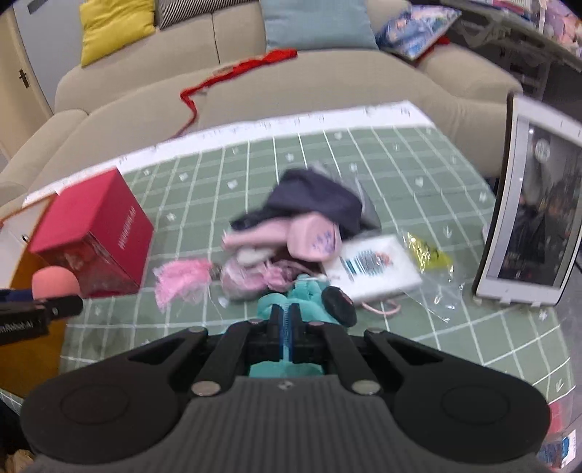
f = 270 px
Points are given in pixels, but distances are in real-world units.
**Question:** Estimate the distance that separates the spot at column 133, row 241 and the spot at column 332, row 263. Answer in a sentence.
**Answer:** Going straight from the spot at column 133, row 241 to the spot at column 332, row 263 covers 0.252m.

**Question:** Which of the two, the spot at column 291, row 49 or the spot at column 110, row 93, is further from the camera? Answer in a sentence.
**Answer:** Of the spot at column 291, row 49 and the spot at column 110, row 93, the one farther from the camera is the spot at column 110, row 93.

**Question:** Estimate the camera's range to the spot at column 332, row 263. Answer in a sentence.
**Answer:** Along the camera's viewing axis, the spot at column 332, row 263 is 0.274m out.

